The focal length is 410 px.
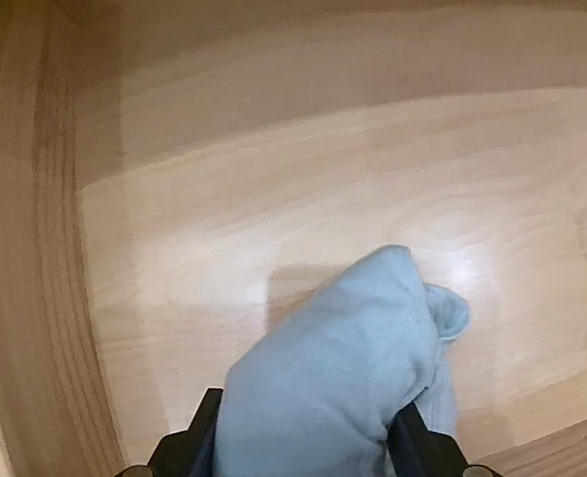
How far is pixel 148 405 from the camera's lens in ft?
0.468

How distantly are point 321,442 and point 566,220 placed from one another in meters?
0.136

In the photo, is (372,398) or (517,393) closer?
(372,398)

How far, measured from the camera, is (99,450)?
118 mm

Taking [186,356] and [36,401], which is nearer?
[36,401]

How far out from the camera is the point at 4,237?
10.3 cm

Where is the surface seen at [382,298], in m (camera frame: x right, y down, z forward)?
(0.024, 0.016, 0.106)

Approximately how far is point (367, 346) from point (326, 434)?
2.4 centimetres

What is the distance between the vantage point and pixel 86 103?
171 millimetres

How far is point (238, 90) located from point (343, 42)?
0.051 meters

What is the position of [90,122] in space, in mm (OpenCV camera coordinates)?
(-94, -57, 169)

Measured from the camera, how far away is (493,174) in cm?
15.0

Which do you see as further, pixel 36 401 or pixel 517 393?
pixel 517 393

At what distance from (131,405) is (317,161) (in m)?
0.121

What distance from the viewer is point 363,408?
0.302 feet

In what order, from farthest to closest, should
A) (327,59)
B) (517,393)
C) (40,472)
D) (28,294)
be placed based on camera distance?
(327,59)
(517,393)
(28,294)
(40,472)

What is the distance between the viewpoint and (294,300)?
0.147 metres

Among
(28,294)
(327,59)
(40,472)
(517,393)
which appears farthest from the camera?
(327,59)

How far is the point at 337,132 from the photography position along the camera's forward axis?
0.520ft

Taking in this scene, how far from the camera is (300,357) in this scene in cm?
9.6

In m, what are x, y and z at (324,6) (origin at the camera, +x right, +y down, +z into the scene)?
(0.014, -0.111, 0.171)

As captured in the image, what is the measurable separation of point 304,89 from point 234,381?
0.120m

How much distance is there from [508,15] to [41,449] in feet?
0.859
